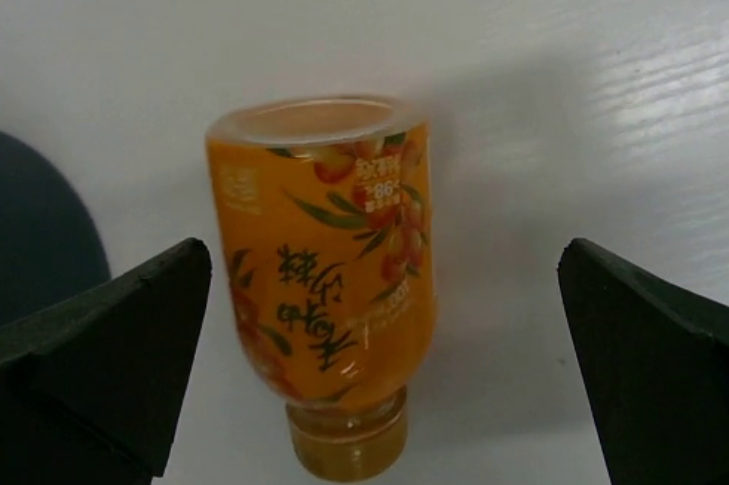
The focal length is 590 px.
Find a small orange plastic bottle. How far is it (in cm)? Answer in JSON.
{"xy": [333, 248], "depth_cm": 14.3}
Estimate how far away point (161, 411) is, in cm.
11.5
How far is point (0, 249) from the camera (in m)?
0.201
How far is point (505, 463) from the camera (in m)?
0.205
